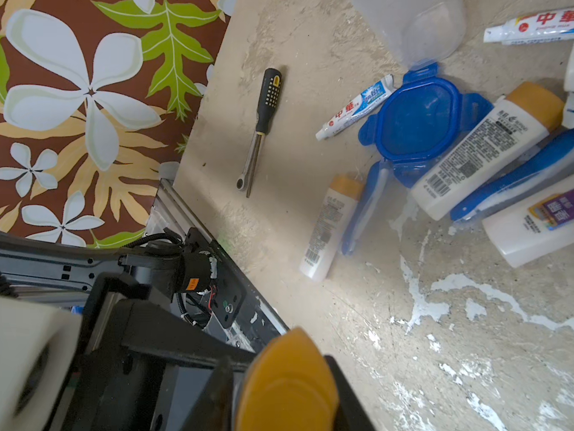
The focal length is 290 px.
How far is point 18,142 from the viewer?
488 millimetres

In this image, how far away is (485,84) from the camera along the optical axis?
272mm

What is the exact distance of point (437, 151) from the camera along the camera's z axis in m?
0.276

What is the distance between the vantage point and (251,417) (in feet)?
0.228

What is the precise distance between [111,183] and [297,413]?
0.690 metres

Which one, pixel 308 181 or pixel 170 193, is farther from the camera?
pixel 170 193

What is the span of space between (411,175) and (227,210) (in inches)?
12.34

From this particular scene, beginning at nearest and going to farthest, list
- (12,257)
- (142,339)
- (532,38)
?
(142,339)
(532,38)
(12,257)

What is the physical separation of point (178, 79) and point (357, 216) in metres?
0.521

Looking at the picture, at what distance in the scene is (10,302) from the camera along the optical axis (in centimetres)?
7.5

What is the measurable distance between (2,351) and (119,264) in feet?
1.166

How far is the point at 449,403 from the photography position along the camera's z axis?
262mm

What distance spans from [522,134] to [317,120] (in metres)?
0.227

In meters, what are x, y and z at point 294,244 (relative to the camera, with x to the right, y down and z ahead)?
(0.009, 0.036, 0.401)

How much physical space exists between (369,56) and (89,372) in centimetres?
38.8

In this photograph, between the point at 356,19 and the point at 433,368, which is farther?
the point at 356,19

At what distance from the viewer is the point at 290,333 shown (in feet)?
0.277

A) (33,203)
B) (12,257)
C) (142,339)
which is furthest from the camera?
(33,203)

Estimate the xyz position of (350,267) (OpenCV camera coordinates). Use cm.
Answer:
(7.3, 5.6, 34.0)

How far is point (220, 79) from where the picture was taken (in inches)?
22.70

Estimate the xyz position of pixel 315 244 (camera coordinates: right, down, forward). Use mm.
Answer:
(33, 32, 345)

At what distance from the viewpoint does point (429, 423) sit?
270 mm

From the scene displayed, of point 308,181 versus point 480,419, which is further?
point 308,181
